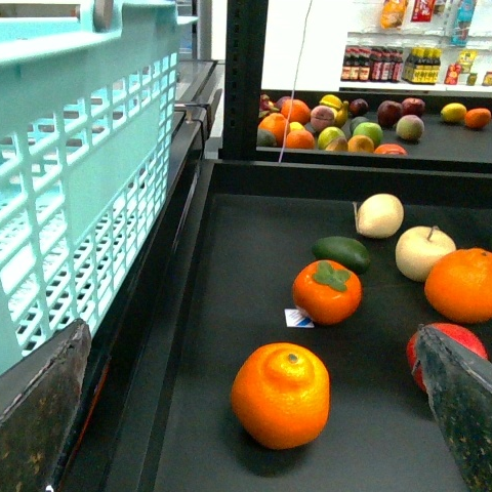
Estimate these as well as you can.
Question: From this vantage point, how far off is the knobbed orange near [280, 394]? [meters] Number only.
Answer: 0.367

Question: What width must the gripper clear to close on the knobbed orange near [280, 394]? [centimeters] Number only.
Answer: 9.3

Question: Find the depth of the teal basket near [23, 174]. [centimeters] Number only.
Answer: 16.9

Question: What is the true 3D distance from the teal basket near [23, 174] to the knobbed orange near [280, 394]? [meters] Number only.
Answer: 0.290

